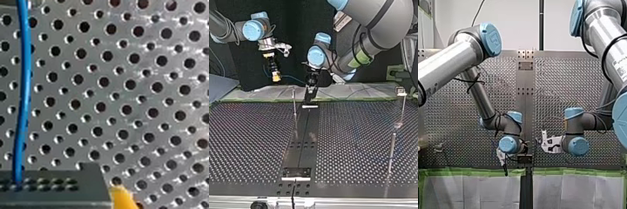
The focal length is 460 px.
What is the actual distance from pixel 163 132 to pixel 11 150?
0.12 m

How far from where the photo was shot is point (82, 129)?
0.37 m

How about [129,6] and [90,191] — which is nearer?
[90,191]

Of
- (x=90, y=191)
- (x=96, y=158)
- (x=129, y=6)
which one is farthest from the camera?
(x=96, y=158)

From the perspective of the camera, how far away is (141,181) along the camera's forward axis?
388 millimetres

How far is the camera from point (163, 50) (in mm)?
363

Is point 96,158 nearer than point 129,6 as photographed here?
No

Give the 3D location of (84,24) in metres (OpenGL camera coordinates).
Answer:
(-0.016, 0.062, -0.364)

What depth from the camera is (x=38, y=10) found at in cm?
35.5

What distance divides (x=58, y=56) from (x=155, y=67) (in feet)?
0.24

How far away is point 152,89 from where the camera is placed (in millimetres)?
372

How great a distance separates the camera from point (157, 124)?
0.38m

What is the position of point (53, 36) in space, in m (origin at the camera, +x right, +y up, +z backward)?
(-0.039, 0.052, -0.359)

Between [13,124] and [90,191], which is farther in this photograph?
[13,124]

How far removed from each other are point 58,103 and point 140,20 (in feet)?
0.28

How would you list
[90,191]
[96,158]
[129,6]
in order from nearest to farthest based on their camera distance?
[90,191], [129,6], [96,158]

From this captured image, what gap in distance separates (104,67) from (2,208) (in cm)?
25.0

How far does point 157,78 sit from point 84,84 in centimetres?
5.5

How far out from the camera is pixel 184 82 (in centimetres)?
36.8

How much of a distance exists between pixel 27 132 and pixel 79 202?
253mm

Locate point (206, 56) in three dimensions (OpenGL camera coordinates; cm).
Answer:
(7.4, 3.5, -36.5)

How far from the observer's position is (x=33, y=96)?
368mm

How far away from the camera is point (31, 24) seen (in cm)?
36.3
